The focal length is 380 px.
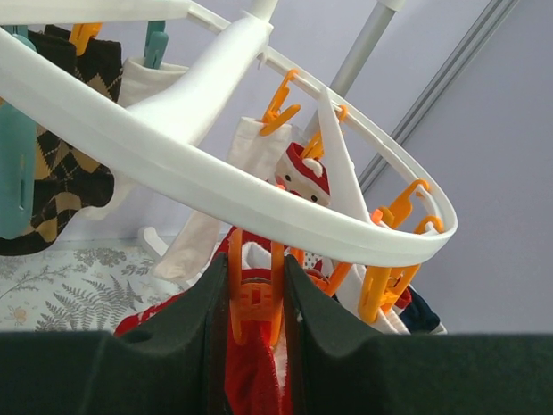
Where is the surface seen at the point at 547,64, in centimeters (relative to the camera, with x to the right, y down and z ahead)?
(50.3, -26.5, 72.5)

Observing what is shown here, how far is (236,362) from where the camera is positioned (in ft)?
0.501

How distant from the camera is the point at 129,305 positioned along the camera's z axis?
584mm

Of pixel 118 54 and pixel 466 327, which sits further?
pixel 466 327

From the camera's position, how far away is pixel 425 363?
3.3cm

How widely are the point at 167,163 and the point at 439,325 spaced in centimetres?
84.4

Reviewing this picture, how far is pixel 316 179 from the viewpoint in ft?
1.343

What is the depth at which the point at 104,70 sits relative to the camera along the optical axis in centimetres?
35.6

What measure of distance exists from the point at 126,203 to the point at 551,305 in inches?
30.74

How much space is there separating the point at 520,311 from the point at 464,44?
56.2 centimetres

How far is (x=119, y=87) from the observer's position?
1.222 feet

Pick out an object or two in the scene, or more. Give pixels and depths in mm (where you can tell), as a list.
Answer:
- white sock (250, 155)
- argyle sock (57, 173)
- orange clip (254, 307): 144 mm
- hanger (152, 165)

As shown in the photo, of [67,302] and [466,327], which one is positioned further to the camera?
[466,327]

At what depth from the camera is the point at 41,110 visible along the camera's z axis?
4.08 inches

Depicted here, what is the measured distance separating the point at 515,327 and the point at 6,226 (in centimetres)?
85.2

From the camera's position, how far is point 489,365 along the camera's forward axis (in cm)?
3.3

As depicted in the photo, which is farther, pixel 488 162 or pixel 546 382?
pixel 488 162

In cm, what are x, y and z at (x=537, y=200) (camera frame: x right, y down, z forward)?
(48.8, -1.3, 72.8)
